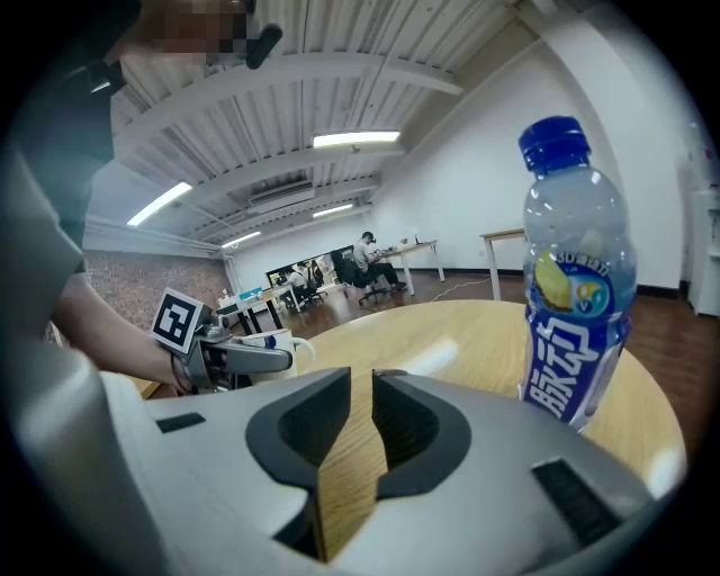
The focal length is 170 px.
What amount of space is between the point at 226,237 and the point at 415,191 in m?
5.28

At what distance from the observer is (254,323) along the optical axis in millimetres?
2124

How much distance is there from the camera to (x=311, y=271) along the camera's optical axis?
184.88 inches

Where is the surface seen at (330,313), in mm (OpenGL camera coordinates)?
(-600, -486, -3189)

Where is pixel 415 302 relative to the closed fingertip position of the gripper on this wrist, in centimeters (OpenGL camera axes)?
(79.2, -15.7, -232.1)

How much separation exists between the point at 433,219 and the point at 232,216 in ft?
14.93

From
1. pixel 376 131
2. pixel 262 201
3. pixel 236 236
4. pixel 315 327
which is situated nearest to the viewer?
pixel 376 131

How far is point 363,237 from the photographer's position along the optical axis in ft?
9.63

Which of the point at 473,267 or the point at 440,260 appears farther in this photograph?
the point at 440,260

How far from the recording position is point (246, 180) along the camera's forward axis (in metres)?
2.21

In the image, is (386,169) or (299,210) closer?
(386,169)

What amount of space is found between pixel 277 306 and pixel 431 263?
14.928 ft

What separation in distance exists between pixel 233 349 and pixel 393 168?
4.44 meters

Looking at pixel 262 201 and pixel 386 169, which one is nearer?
pixel 262 201

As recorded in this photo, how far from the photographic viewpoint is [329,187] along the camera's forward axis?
4071mm

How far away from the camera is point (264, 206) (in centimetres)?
322.8

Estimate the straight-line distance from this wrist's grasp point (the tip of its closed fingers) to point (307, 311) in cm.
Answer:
393.4

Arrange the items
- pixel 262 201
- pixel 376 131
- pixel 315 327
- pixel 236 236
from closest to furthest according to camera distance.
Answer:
1. pixel 376 131
2. pixel 315 327
3. pixel 262 201
4. pixel 236 236

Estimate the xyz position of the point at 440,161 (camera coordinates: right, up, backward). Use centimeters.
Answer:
(131.5, 211.7, -233.7)

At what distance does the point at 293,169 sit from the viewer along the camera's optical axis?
2.44m

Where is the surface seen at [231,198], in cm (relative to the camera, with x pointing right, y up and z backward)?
(-272.6, 186.3, -282.3)

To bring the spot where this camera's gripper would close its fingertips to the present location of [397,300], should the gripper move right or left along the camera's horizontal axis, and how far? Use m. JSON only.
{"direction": "right", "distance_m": 0.589}

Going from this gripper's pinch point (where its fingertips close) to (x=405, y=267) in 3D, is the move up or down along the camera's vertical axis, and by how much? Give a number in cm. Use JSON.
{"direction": "up", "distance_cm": 38.1}

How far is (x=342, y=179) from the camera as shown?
3988mm

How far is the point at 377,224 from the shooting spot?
16.813ft

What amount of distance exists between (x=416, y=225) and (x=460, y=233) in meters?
1.20

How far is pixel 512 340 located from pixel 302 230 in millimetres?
5187
